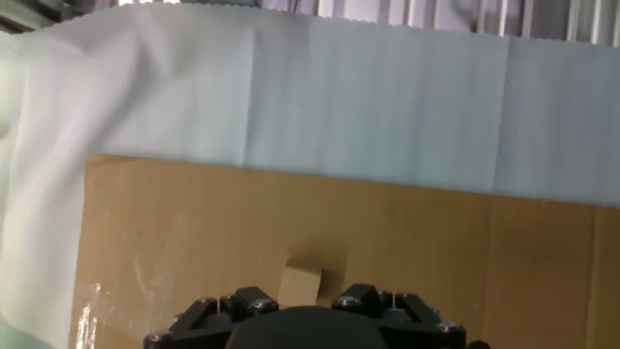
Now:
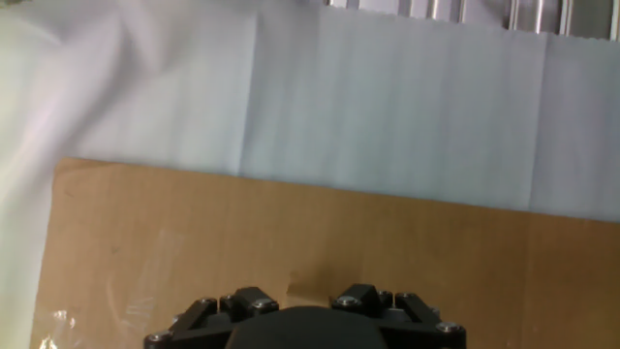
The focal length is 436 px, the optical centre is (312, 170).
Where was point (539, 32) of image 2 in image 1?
[502, 35]
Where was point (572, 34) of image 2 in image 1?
[532, 36]
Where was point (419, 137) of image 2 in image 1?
[398, 130]
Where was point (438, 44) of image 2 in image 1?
[414, 48]
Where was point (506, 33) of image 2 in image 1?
[474, 37]
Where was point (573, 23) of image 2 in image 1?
[534, 26]
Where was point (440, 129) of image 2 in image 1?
[416, 123]
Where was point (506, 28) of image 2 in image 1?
[474, 32]
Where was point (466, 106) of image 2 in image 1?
[439, 102]
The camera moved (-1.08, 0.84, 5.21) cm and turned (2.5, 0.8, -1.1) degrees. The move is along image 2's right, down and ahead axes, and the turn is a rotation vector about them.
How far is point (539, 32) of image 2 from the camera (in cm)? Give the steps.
Same point in image 1: (502, 35)
Lens distortion: small
Without the rotation = (502, 35) rotated by (-2.5, -0.8, 1.1) degrees = (495, 60)
Parallax in x = 495 - 539 = -44 px
Pixels from centre = 495 - 312 = 183 px
Depth = (focal length * move right - pixels from centre * move ahead) / parallax = (436 * (-1.08) - 183 * 5.21) / (-44) = (-470.88 - 953.43) / (-44) = -1424.31 / (-44) = 32.4 cm
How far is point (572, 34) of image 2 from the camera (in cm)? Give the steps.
Same point in image 1: (532, 36)
Lens distortion: small
Without the rotation = (532, 36) rotated by (-2.5, -0.8, 1.1) degrees = (524, 61)
Parallax in x = 524 - 572 = -48 px
Pixels from centre = 524 - 312 = 212 px
Depth = (focal length * move right - pixels from centre * move ahead) / parallax = (436 * (-1.08) - 212 * 5.21) / (-48) = (-470.88 - 1104.52) / (-48) = -1575.4 / (-48) = 32.8 cm
